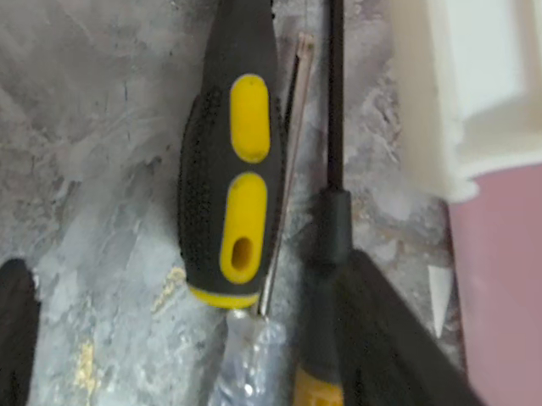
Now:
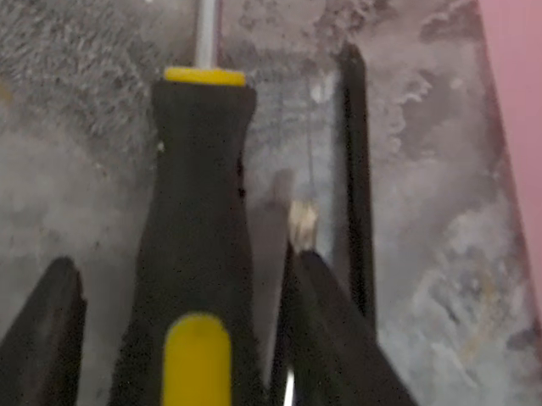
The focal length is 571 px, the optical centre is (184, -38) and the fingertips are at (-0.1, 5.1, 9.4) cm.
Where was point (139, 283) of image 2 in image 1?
[207, 70]
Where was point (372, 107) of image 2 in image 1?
out of view
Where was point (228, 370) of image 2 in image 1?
[267, 108]
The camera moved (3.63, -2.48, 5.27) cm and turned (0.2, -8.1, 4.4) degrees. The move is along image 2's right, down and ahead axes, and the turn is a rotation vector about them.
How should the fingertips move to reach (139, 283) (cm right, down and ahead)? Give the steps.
Same point in image 1: (207, 70)
Lens distortion: small
Corrected for the turn = (207, 70) rotated by (-0.2, 8.1, -4.4) degrees = (297, 69)
Parallax in y = 69 - 283 = -214 px
Pixels from centre = 69 - (-38) = 107 px
Depth = (focal length * move down - pixels from centre * move ahead) / parallax = (571 * (-2.48) - 107 * 5.27) / (-214) = (-1416.08 - 563.89) / (-214) = -1979.97 / (-214) = 9.3 cm
Right of the camera: about -0.7 cm
Down from the camera: about 4.8 cm
Offset = (right, down, depth) - fingertips = (-0.7, 4.8, 9.3) - (-0.1, 5.1, 9.4) = (-0.6, -0.3, -0.1) cm
Would closing now pinch that exact spot? yes
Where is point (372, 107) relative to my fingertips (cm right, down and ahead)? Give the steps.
Same point in image 1: out of view, so can't triangulate
Depth by eye: about 11.2 cm
Right of the camera: about 3.7 cm
Down from the camera: about 2.6 cm
Offset = (right, down, depth) - fingertips = (3.7, 2.6, 11.2) - (-0.1, 5.1, 9.4) = (3.8, -2.5, 1.8) cm
Would closing now pinch that exact spot? no
